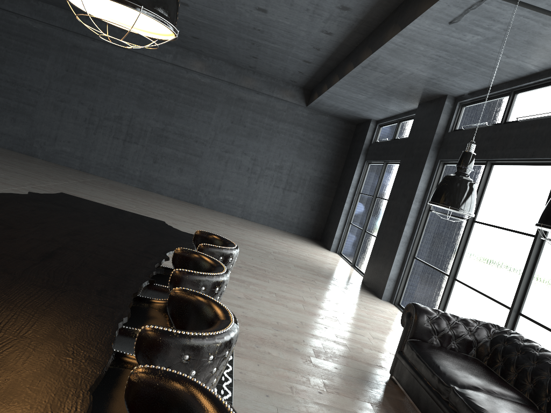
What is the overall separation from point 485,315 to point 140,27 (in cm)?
515

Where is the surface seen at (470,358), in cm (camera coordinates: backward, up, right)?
(-445, -147, 182)

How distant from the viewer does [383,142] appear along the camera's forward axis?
11926 millimetres

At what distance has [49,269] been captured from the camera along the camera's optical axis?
204 centimetres

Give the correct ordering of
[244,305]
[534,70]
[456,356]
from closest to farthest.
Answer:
[456,356]
[244,305]
[534,70]

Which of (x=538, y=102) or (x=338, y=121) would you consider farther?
(x=338, y=121)

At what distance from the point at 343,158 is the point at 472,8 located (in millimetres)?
9897

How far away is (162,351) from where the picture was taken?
131 centimetres

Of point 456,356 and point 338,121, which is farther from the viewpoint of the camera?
point 338,121

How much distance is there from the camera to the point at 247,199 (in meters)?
14.6

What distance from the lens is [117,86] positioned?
1405 centimetres

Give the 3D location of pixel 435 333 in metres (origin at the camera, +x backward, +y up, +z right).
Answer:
(-4.59, -1.26, 1.53)

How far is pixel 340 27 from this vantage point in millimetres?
8205

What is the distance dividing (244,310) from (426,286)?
351 cm

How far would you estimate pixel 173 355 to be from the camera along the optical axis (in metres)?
1.31

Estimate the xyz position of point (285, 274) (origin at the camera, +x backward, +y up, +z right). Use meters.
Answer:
(-8.23, -1.26, 0.18)

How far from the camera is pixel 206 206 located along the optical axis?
1455 centimetres

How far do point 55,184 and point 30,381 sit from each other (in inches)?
397

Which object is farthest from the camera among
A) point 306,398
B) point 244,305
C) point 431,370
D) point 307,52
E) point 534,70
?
point 307,52

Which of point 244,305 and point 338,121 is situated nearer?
point 244,305

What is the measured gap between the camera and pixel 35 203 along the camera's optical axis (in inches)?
130

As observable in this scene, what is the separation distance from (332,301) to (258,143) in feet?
26.6

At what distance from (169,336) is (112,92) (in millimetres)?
13990
